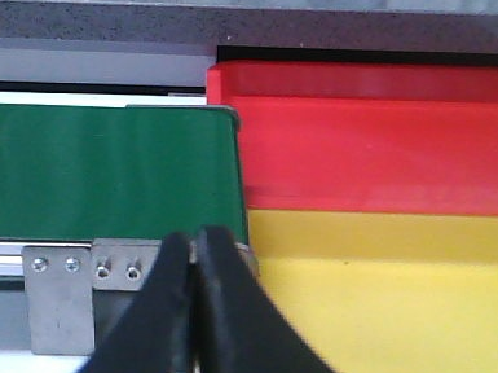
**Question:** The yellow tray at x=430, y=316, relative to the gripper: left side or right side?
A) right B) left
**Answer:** A)

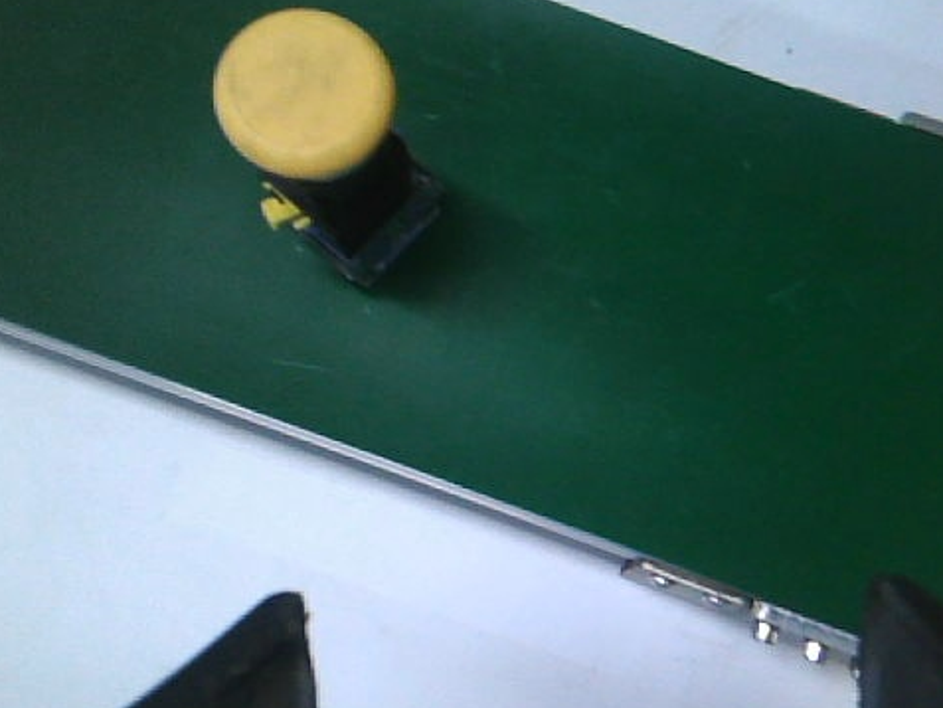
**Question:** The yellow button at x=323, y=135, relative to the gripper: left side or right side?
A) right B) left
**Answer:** B)

